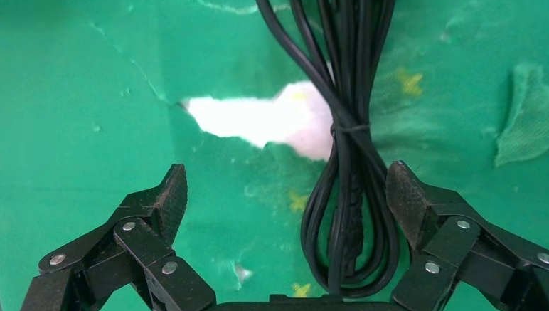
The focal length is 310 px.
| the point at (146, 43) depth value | 214 mm |
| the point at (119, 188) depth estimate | 247 mm |
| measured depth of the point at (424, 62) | 165 mm |
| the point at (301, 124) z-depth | 191 mm |
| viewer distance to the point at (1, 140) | 281 mm |
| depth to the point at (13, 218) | 298 mm |
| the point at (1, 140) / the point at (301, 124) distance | 286 mm |
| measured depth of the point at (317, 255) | 204 mm |
